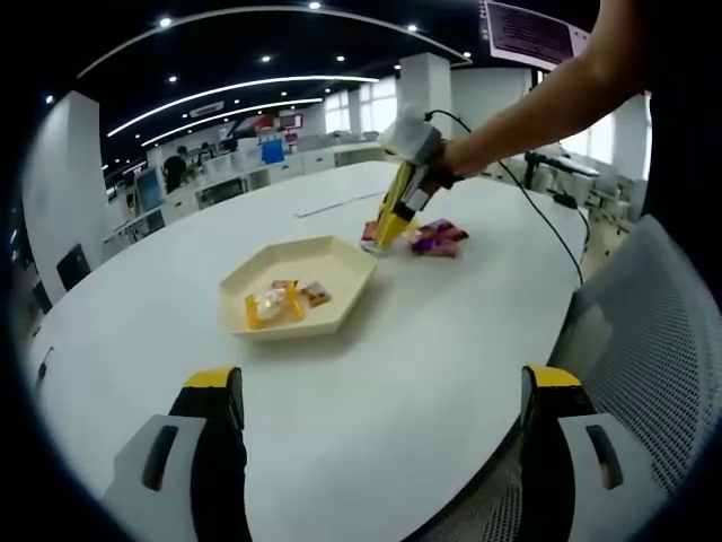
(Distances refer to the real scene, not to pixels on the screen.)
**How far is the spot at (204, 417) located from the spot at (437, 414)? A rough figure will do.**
Around 17 cm.

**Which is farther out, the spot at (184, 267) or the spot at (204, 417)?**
The spot at (184, 267).

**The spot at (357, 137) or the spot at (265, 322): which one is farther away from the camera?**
The spot at (357, 137).

